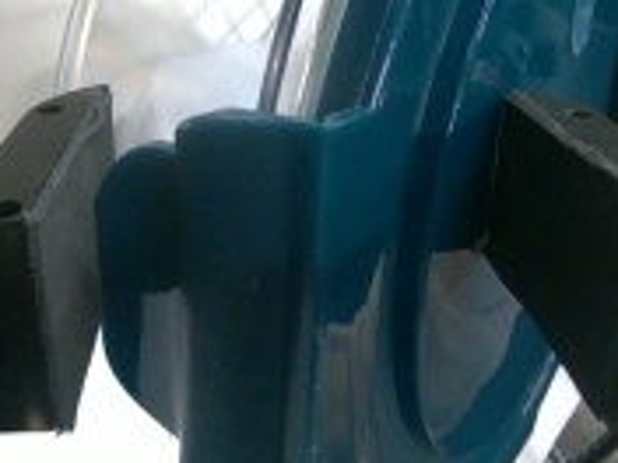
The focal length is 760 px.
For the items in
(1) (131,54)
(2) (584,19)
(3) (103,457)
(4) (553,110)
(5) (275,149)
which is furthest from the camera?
(3) (103,457)

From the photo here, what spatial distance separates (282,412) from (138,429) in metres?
0.257

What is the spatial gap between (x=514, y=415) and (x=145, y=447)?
0.666 feet

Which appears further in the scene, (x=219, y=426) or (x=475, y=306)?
(x=475, y=306)

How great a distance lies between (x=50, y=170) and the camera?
83mm

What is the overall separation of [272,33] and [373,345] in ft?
0.141

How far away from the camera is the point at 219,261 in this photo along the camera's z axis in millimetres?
88

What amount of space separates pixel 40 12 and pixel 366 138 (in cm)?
34.0

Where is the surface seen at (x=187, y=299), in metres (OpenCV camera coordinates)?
(-0.015, 0.008, 0.092)

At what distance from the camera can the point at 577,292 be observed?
91 millimetres

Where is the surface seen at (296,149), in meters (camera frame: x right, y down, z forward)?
(-0.001, -0.009, 0.081)

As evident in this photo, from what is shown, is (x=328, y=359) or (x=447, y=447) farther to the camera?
(x=447, y=447)

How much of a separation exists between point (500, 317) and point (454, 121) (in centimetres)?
6.6

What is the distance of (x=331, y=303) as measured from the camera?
0.089 metres

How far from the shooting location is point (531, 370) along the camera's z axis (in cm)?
17.5

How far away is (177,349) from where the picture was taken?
0.097m

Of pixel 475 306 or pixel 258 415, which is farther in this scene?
pixel 475 306

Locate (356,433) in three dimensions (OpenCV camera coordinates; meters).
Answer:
(0.006, 0.026, 0.102)

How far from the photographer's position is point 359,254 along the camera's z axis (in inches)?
3.61

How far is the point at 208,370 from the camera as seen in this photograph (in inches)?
3.68

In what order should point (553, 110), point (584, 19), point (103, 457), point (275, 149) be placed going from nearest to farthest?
point (275, 149) < point (553, 110) < point (584, 19) < point (103, 457)

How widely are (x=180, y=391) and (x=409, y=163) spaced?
0.041m

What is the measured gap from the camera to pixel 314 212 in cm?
8.3
